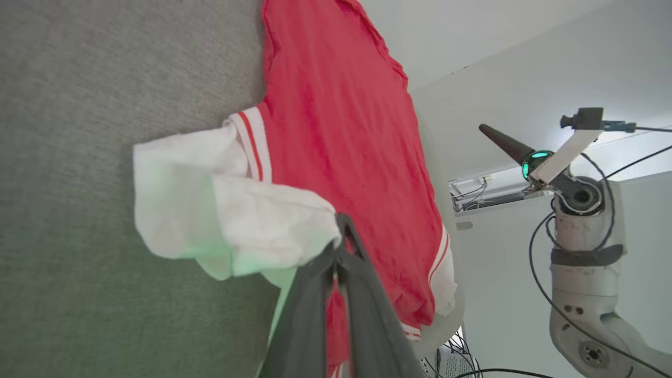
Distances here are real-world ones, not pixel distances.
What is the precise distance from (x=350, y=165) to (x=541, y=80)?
902 mm

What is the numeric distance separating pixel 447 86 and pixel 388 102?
1.931 feet

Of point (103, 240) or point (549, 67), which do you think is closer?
point (103, 240)

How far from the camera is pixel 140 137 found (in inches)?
4.38

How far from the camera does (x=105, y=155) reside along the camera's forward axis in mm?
101

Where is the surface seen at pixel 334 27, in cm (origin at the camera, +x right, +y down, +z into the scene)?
(-0.1, -15.4, 25.6)

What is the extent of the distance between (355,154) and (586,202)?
375 mm

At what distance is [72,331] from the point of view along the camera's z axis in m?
0.09

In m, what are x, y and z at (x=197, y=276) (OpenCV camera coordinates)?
(-0.066, 0.046, 0.124)

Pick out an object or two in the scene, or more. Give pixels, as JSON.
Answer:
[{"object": "white sleeve", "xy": [210, 210]}]

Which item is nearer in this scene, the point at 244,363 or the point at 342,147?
the point at 244,363

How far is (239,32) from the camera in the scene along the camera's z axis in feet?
0.53

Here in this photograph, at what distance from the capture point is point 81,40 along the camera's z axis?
0.10 metres

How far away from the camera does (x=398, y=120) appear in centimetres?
33.4

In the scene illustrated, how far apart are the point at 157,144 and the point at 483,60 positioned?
809mm

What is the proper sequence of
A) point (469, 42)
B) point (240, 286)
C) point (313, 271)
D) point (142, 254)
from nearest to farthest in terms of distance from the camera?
1. point (313, 271)
2. point (142, 254)
3. point (240, 286)
4. point (469, 42)

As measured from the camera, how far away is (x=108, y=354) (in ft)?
0.31

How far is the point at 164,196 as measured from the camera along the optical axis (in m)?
0.10
